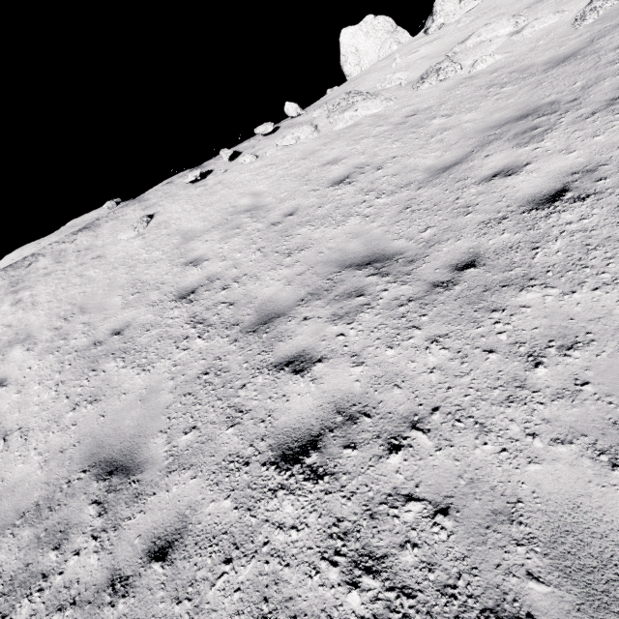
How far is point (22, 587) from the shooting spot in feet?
9.23

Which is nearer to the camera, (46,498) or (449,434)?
(449,434)

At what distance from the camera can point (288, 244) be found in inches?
235

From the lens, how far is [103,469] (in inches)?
141

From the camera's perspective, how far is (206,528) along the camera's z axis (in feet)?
8.52

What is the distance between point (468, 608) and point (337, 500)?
95cm

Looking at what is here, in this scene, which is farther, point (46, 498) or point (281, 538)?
point (46, 498)

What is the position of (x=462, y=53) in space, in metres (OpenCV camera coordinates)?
(4.33, -7.22, 8.73)

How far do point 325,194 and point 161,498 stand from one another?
6038mm

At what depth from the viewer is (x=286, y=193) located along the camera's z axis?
7523 millimetres

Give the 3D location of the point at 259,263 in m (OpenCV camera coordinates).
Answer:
(-0.94, -0.87, 5.84)

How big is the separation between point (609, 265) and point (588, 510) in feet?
7.27

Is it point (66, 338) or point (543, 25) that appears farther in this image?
point (543, 25)

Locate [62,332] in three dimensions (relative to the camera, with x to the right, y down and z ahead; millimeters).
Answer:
(-4984, 458, 6242)

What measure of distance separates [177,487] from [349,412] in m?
1.84

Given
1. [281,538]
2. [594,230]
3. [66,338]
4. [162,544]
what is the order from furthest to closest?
[66,338] > [594,230] > [162,544] > [281,538]

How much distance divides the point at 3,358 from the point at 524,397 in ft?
28.1

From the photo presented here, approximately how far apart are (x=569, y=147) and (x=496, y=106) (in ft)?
9.72

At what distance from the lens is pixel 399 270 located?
162 inches

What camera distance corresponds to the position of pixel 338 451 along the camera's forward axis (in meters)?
2.63

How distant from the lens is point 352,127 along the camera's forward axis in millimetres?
8664

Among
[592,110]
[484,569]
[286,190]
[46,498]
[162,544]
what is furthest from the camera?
[286,190]

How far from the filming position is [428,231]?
4.50 metres
